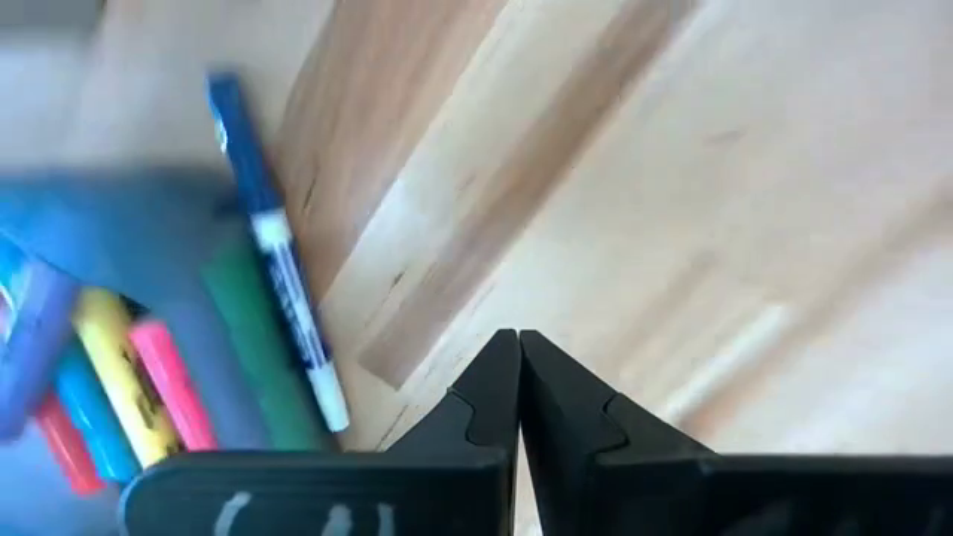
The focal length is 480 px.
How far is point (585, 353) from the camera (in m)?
0.172
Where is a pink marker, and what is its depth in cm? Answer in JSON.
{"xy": [151, 335], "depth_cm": 15.1}
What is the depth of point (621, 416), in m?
0.067
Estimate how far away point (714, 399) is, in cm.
17.1
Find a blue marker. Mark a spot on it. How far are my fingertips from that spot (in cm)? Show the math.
Where the fingertips would meet: pixel (524, 357), depth ≈ 11.0 cm
Blue marker: pixel (233, 124), depth ≈ 15.5 cm
Forward = object depth - fingertip depth = 15.5 - 11.0 = 4.5 cm
Right of the fingertips ≈ -9.0 cm
Down from the fingertips ≈ -6.7 cm
Total distance = √(forward² + right² + down²) = √(4.5² + (-9.0)² + (-6.7)²) = 12.1 cm
